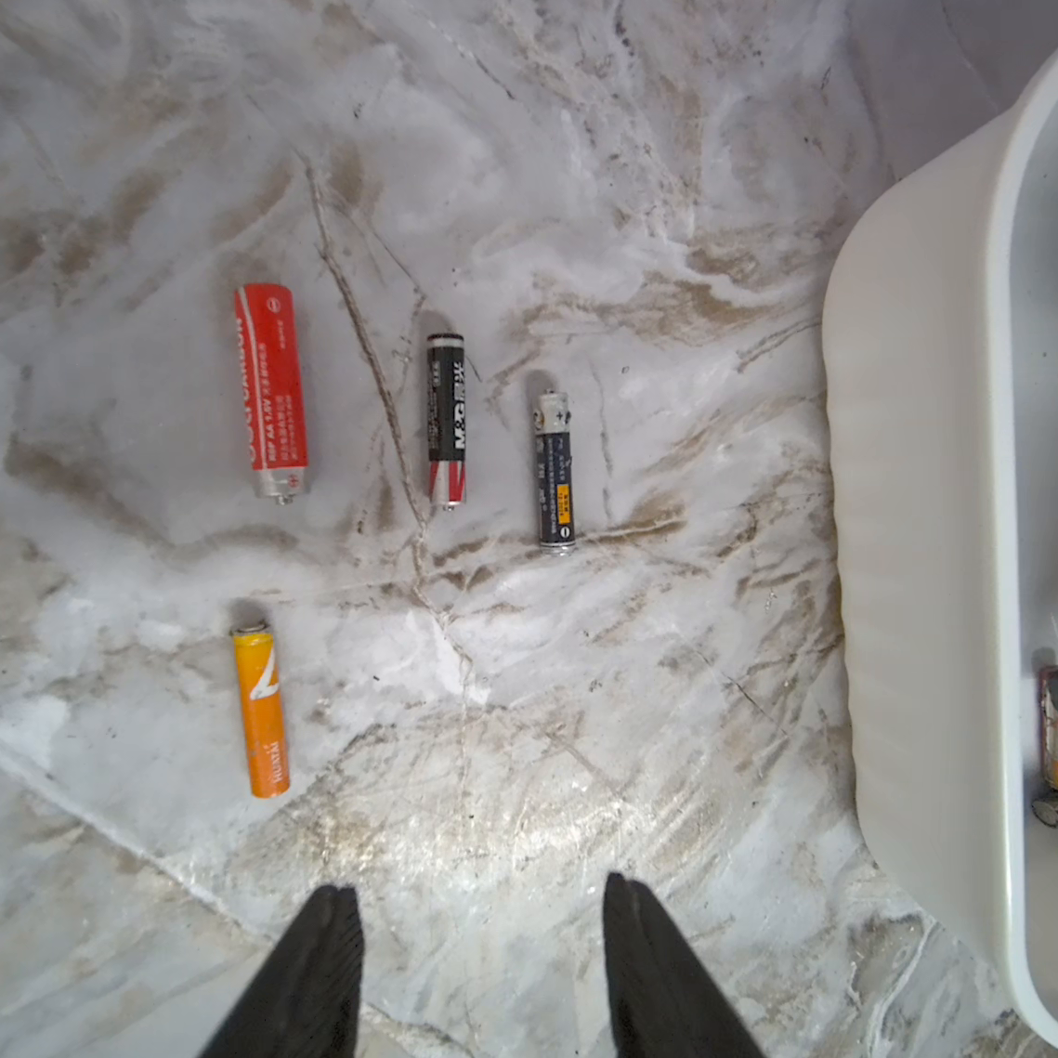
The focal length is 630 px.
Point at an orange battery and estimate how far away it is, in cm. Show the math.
Location: (257, 667)
Opposite edges: (251, 626), (272, 796)
Size in pixels = sqrt((272 - 251)^2 + (796 - 626)^2) = 171 px
Real size: about 4.3 cm
Distance from the camera = focal length * real size / size in pixels = 630 * 4.3 / 171 = 15.8 cm
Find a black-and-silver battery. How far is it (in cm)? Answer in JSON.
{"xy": [548, 408], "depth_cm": 17.3}
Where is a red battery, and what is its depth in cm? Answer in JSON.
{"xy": [264, 303], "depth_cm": 14.9}
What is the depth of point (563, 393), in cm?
17.3
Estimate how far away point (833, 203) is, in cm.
19.3
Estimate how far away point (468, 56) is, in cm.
16.4
